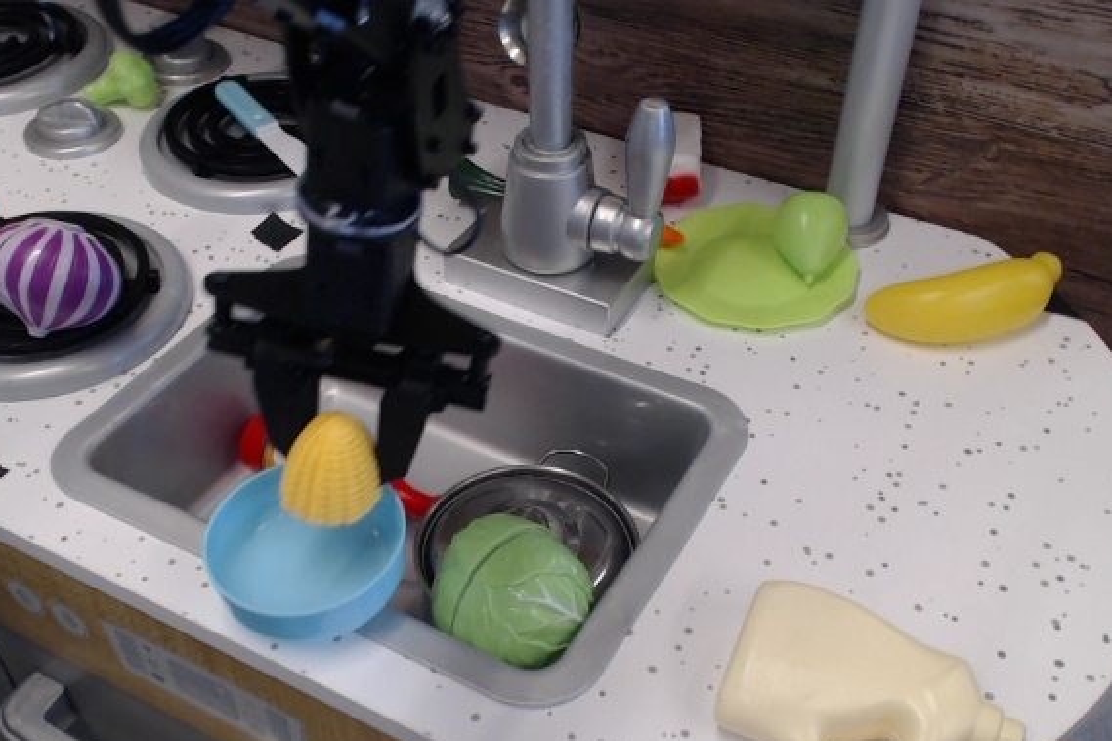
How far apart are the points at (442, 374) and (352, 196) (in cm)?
7.7
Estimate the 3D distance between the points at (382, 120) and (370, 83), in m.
0.022
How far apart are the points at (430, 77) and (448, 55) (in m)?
0.010
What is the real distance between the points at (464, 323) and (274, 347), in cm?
6.5
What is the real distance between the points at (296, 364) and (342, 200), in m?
0.073
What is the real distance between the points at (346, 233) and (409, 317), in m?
0.052
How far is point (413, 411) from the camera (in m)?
0.408
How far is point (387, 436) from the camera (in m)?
0.419
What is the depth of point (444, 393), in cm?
41.4
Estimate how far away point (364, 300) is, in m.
0.383
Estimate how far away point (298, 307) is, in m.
0.397
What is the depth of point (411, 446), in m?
0.421
